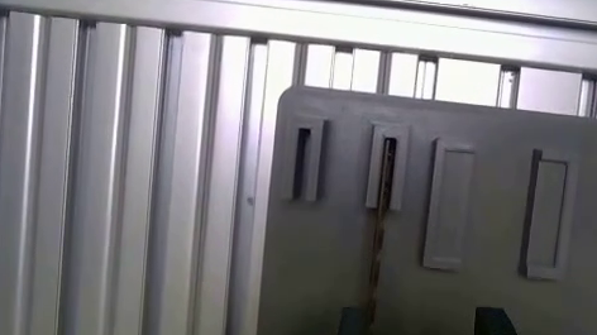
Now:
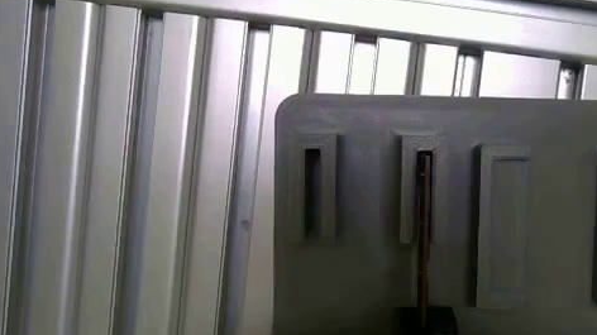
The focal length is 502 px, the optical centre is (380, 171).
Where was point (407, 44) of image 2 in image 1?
[378, 53]
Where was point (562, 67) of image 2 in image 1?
[502, 69]
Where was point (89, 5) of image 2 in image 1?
[123, 26]
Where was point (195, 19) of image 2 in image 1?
[208, 36]
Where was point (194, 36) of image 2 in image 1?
[207, 49]
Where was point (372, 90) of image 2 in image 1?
[351, 91]
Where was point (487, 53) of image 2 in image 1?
[442, 59]
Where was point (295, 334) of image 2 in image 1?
[291, 288]
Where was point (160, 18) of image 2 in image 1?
[179, 35]
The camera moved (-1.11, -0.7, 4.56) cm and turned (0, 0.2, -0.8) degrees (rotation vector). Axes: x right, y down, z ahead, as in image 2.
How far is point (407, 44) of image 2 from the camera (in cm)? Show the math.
Same point in image 1: (378, 53)
Lens distortion: small
With the camera's turn undone = (378, 53) rotated by (0, -0.2, 0.8) degrees = (378, 53)
Disparity in x = 378 - 407 = -29 px
Pixels from centre = 378 - 380 = -2 px
Depth = (focal length * move right - pixels from centre * move ahead) / disparity = (502 * (-1.11) - (-2) * 4.56) / (-29) = (-557.22 - (-9.12)) / (-29) = -548.1 / (-29) = 18.9 cm
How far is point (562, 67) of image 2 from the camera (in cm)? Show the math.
Same point in image 1: (502, 69)
Lens distortion: small
With the camera's turn undone = (502, 69) rotated by (0, -0.2, 0.8) degrees = (502, 71)
Disparity in x = 502 - 562 = -60 px
Pixels from centre = 502 - 380 = 122 px
Depth = (focal length * move right - pixels from centre * move ahead) / disparity = (502 * (-1.11) - 122 * 4.56) / (-60) = (-557.22 - 556.32) / (-60) = -1113.54 / (-60) = 18.6 cm
